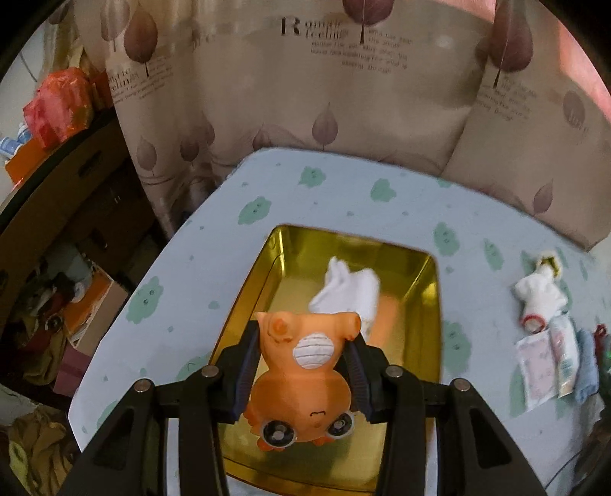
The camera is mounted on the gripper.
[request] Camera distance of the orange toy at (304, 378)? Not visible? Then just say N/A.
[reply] 94 millimeters.
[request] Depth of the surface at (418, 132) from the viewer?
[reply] 335 millimeters.
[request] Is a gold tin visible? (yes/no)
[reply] Yes.
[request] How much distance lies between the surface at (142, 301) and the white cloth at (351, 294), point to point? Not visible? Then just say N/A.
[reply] 244 millimeters.
